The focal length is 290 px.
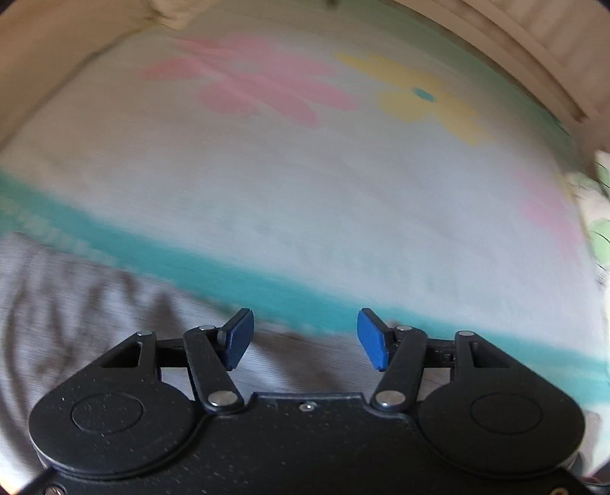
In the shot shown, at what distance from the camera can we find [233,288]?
0.179m

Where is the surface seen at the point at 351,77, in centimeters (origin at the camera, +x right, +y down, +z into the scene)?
(6.1, -24.6, 34.6)

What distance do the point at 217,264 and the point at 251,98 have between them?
188 mm

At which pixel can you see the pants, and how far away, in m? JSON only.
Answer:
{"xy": [76, 312], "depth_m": 0.124}

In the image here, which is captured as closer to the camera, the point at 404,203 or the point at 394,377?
the point at 394,377

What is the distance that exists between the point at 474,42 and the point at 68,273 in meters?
1.202

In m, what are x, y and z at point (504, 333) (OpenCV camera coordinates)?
(0.193, 0.079, 0.226)

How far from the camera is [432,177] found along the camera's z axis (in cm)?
29.5

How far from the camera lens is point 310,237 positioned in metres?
0.212

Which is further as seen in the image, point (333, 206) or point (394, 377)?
point (333, 206)

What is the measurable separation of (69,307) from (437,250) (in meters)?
0.283

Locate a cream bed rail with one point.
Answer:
[534,50]

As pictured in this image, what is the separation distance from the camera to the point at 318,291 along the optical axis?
0.632ft

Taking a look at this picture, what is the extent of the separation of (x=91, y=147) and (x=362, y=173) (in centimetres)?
25.2

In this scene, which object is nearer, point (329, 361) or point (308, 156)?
point (329, 361)

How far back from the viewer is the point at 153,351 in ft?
0.257

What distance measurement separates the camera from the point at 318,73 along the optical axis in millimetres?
324

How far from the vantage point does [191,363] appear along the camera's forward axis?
7.6 centimetres

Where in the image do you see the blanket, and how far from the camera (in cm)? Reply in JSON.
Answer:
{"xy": [305, 183], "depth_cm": 23.3}

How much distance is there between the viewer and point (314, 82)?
311mm
